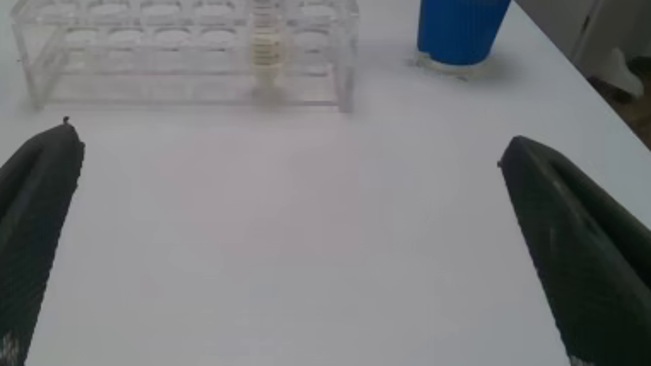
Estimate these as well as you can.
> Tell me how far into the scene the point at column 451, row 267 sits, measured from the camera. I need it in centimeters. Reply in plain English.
The range from the camera to the point at column 451, row 267 is 31.2 cm.
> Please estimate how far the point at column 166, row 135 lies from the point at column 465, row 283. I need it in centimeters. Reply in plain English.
The segment joining the point at column 166, row 135 and the point at column 465, row 283 has a length of 21.4 cm.
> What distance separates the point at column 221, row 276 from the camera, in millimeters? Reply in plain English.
Along the camera's viewing axis, the point at column 221, row 276 is 290 mm out.
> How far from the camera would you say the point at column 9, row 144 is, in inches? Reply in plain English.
The estimated depth of the point at column 9, row 144 from the camera is 14.0 in.
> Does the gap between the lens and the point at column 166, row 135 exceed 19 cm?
yep
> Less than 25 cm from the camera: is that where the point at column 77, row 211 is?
nope
